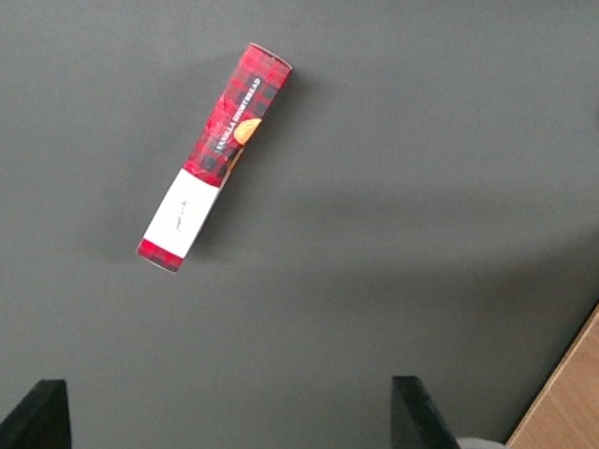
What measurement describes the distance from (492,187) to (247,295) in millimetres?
277

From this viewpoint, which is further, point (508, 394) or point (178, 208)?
point (508, 394)

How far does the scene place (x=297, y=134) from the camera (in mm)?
544

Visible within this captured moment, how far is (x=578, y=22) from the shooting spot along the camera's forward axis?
0.529m

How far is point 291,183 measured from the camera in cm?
55.8

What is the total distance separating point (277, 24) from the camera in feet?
1.673

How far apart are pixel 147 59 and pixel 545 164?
408 mm

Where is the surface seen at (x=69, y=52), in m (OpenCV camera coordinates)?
(-0.218, -0.163, 0.504)

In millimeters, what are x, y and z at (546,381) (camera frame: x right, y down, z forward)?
(277, 176, 644)

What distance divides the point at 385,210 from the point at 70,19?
357mm

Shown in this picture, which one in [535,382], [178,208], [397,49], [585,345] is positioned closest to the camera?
[178,208]

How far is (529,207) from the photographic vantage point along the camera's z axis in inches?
22.96

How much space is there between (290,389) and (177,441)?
0.146 m

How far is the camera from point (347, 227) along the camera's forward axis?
0.576m

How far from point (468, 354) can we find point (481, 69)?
31.1 centimetres

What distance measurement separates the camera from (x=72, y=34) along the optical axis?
0.500 metres

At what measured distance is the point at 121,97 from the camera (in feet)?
1.706

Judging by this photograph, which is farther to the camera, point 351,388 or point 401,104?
point 351,388

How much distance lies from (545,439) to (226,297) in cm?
37.0

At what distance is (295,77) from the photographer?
0.526m

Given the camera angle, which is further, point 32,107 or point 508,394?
point 508,394

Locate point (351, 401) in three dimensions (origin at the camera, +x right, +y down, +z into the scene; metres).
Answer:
(0.058, 0.201, 0.641)

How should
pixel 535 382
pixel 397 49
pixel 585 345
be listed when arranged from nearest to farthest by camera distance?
1. pixel 397 49
2. pixel 585 345
3. pixel 535 382
